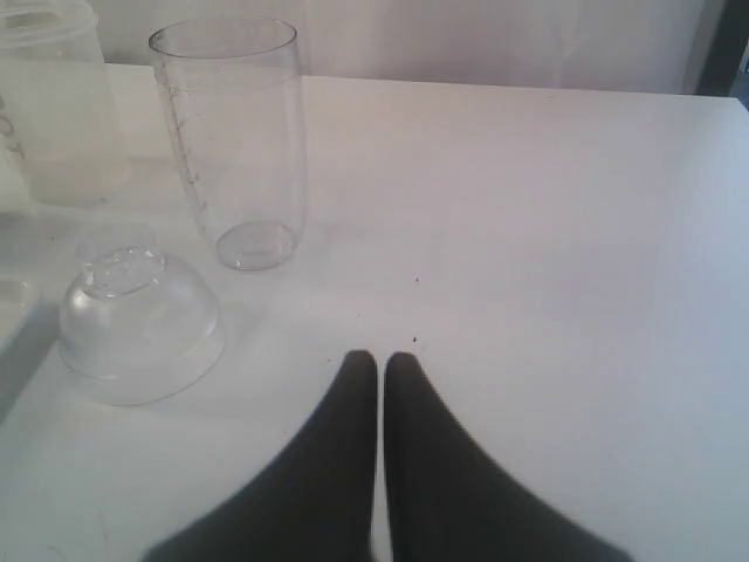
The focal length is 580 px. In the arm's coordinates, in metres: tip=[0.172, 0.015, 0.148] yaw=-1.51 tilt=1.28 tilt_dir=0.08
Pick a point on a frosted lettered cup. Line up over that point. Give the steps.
Frosted lettered cup: at (53, 98)
Where the gripper would land: below the picture
Gap right in the picture: about -0.242 m
Gap up in the picture: about 0.347 m
Picture right, in the arm's axes = (cos(yaw), sin(yaw)) = (cos(-1.51), sin(-1.51)) = (0.061, -0.998)
Picture up, in the arm's axes = (-sin(yaw), cos(yaw)) = (0.998, 0.061)
Move = gap right * picture right + gap up * picture up = -0.242 * (0.061, -0.998) + 0.347 * (0.998, 0.061) = (0.332, 0.263) m
Goal = tip + move = (0.172, 0.015) + (0.332, 0.263) = (0.504, 0.278) m
Length of the move = sqrt(0.332^2 + 0.263^2) = 0.424 m
Lined up before the move (within 0.02 m)? 0.424 >= 0.02, so no
